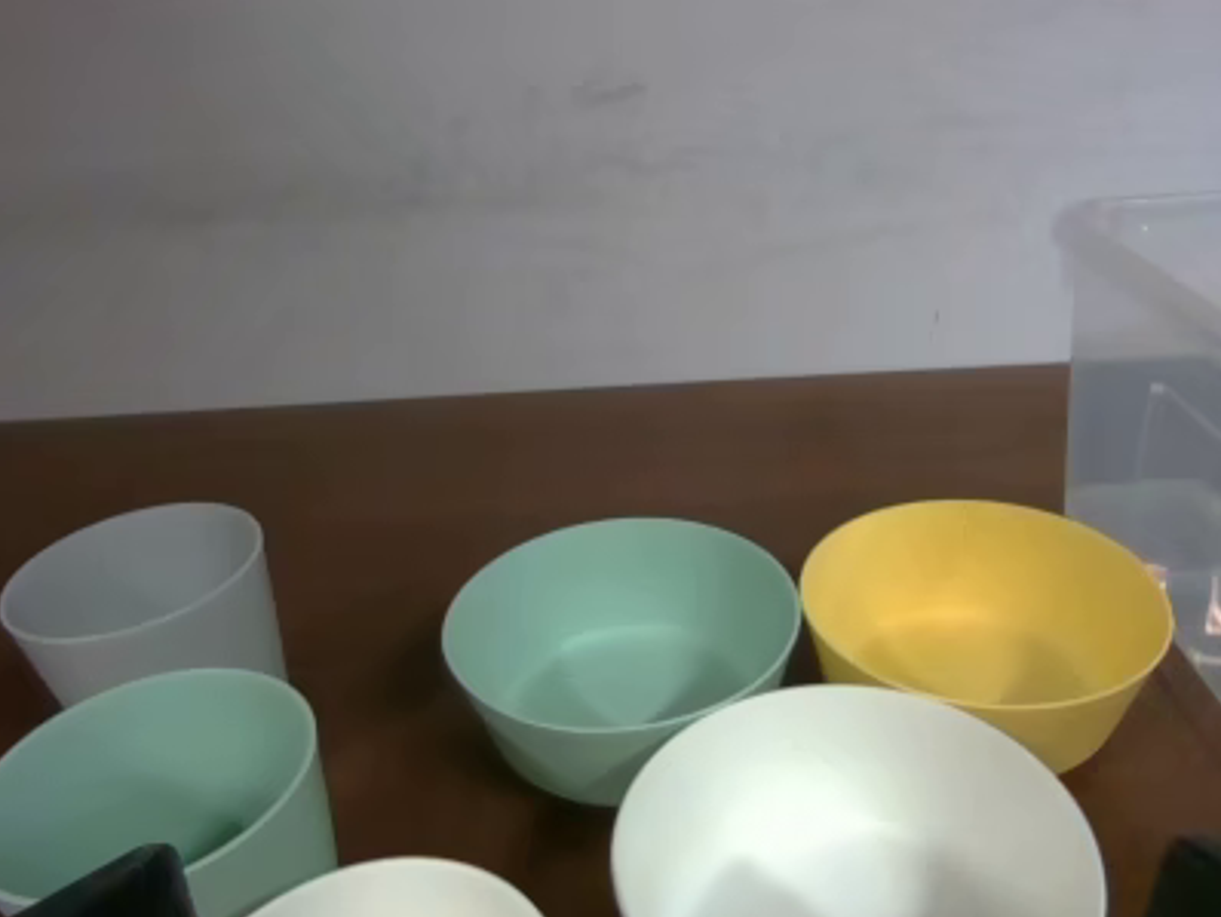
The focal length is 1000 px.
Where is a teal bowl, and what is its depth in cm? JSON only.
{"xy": [624, 627], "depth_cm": 39.3}
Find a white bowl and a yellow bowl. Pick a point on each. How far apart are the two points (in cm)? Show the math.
White bowl: pixel (860, 866), depth ≈ 28.3 cm
Yellow bowl: pixel (983, 605), depth ≈ 38.9 cm
Gap across the image ≈ 9.5 cm
Depth gap = 38.9 - 28.3 = 10.6 cm
Distance = sqrt(gap across the image^2 + depth gap^2) = sqrt(9.5^2 + 10.6^2) = 14.2 cm
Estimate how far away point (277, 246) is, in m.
0.580
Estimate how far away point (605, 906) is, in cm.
29.2
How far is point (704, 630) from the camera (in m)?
0.382
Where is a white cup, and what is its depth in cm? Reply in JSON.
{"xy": [99, 590], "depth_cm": 32.7}
